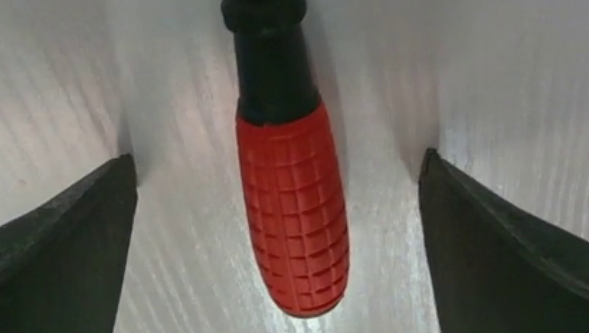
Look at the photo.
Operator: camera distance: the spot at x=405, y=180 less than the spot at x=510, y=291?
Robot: No
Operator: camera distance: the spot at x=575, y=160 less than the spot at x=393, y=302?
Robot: Yes
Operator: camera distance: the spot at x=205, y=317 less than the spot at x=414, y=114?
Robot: No
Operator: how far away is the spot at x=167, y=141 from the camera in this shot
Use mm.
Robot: 147
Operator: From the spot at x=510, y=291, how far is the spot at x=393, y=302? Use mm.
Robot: 97
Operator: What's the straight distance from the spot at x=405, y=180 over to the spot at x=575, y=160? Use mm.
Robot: 41
